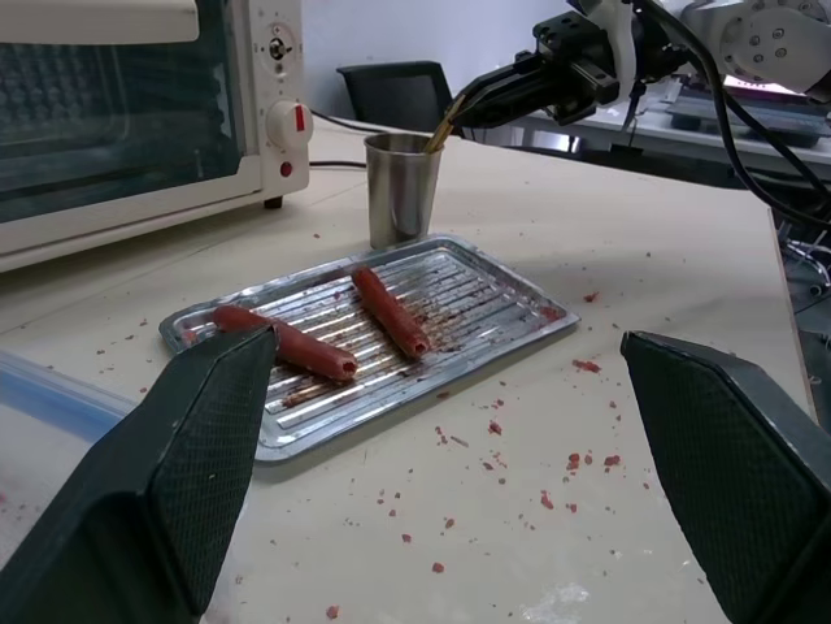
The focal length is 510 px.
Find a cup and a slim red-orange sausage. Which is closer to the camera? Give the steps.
Cup: pixel (403, 174), depth ~ 38.5 cm
Slim red-orange sausage: pixel (301, 350), depth ~ 26.3 cm
Compare the depths: 26.3 < 38.5
Answer: slim red-orange sausage
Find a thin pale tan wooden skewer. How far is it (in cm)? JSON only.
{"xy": [436, 142], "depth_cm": 37.3}
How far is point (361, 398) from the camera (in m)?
0.243
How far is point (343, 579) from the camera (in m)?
0.169
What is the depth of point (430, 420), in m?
0.239
